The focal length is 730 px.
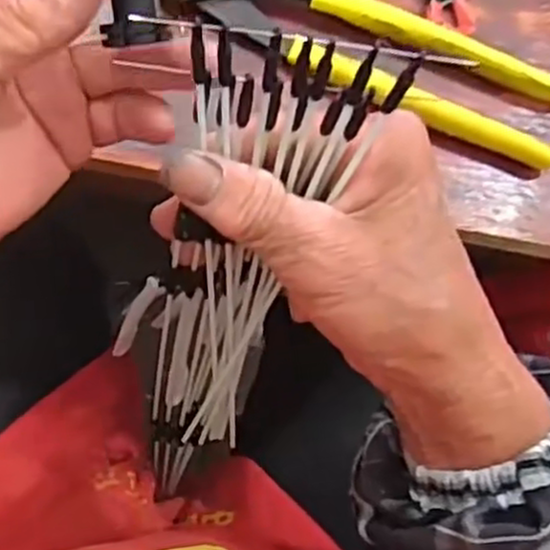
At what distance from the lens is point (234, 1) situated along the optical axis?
1.189 feet

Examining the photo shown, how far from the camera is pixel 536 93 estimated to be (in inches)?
15.13

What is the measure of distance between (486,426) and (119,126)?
168mm

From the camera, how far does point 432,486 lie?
276 mm

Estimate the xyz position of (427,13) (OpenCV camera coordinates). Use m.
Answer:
(0.074, -0.129, 0.387)

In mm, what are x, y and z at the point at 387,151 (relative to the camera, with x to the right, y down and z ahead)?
(35, -39, 243)

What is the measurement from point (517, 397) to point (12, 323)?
381 mm

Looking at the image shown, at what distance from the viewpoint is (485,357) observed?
0.249 m

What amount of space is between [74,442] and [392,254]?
0.335 metres

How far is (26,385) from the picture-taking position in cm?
53.1

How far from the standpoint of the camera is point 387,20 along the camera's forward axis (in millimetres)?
369

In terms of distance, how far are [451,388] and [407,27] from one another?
0.197 meters

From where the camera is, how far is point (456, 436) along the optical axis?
261mm

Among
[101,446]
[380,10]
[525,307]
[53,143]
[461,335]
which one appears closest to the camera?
[461,335]

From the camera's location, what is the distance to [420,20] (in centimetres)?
37.0

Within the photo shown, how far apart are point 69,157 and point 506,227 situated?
0.711 ft

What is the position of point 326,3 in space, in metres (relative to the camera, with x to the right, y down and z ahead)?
(0.023, -0.129, 0.366)

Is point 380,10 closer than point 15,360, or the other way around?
point 380,10

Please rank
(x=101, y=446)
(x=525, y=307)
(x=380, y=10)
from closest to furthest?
(x=380, y=10) < (x=101, y=446) < (x=525, y=307)

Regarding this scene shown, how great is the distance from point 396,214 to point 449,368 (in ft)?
0.174

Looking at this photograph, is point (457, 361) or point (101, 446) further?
point (101, 446)

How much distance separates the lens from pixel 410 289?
0.239 m

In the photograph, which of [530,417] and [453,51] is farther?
[453,51]
